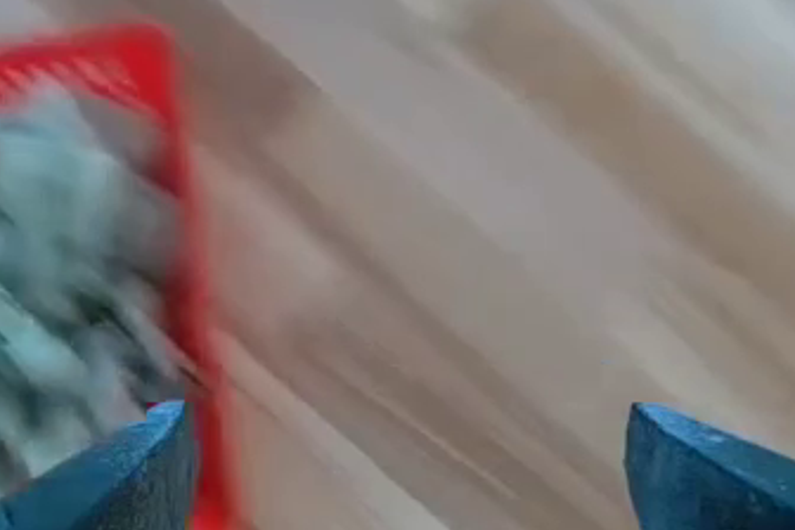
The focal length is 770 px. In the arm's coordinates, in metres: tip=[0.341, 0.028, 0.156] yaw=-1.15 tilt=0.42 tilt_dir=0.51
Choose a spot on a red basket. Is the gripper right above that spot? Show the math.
Red basket: at (112, 62)
Where the gripper would land: (393, 383)
Offset right in the picture ≈ -0.088 m
Offset up in the picture ≈ 0.100 m
Picture right, in the arm's axes = (cos(yaw), sin(yaw)) = (cos(-1.15), sin(-1.15)) = (0.408, -0.913)
Picture up, in the arm's axes = (-sin(yaw), cos(yaw)) = (0.913, 0.408)
Move = offset right · picture right + offset up · picture up = -0.088 · (0.408, -0.913) + 0.100 · (0.913, 0.408) = (0.055, 0.121) m
Goal = tip + move = (0.341, 0.028) + (0.055, 0.121) = (0.396, 0.149) m
Length of the move = √(0.055² + 0.121²) = 0.133 m
Lined up (within 0.02 m)? 0.133 ≥ 0.02, so no
